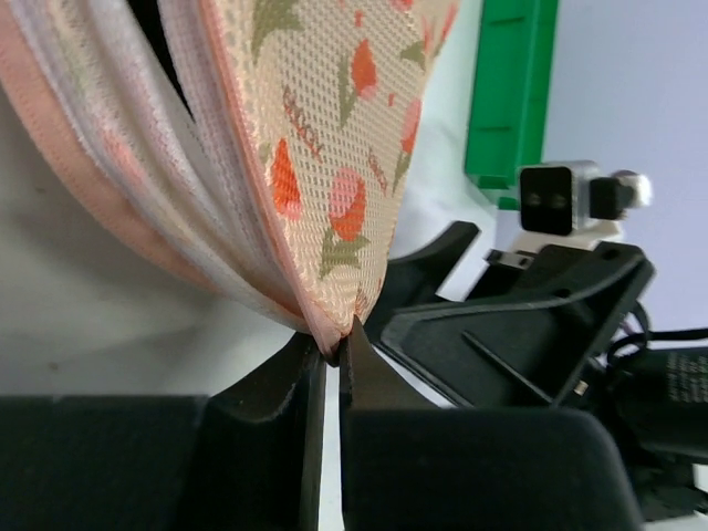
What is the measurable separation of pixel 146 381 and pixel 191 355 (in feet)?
0.07

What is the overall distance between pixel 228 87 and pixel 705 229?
0.77 m

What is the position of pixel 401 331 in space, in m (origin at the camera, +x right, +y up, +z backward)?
(0.017, -0.023, -0.156)

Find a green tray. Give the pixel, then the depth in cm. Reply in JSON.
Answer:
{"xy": [511, 100], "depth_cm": 47.0}

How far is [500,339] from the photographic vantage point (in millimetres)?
175

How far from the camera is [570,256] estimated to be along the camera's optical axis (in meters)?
0.21

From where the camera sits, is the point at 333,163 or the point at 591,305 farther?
the point at 591,305

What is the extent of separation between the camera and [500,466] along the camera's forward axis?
0.098 feet

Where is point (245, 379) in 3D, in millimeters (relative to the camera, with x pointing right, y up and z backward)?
(-22, -23, -88)

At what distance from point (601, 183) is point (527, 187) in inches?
1.68

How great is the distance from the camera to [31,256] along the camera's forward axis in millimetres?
117

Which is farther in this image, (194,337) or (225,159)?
(194,337)

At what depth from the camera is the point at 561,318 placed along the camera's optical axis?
183 mm

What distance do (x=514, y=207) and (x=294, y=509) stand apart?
0.62 metres

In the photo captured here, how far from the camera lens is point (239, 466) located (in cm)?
4.3

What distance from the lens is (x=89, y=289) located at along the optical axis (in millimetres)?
132

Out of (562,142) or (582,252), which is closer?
(582,252)

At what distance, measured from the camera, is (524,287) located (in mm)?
223
